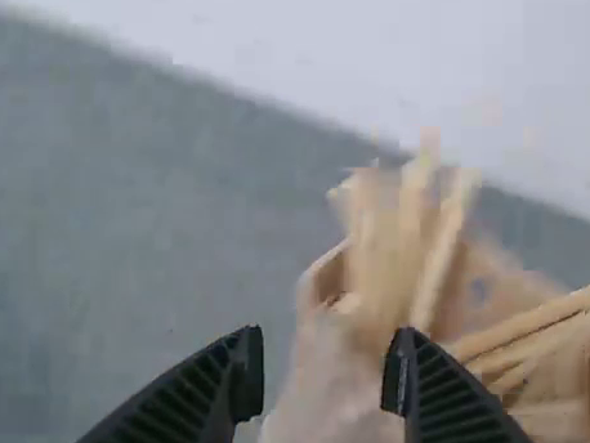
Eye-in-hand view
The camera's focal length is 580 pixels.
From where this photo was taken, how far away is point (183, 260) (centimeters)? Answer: ~34.7 centimeters
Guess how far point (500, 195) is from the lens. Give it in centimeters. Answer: ~42.3 centimeters
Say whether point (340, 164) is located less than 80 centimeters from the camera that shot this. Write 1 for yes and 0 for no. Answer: 1
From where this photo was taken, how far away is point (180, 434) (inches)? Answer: ~3.7 inches
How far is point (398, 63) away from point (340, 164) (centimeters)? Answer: ~8.6 centimeters
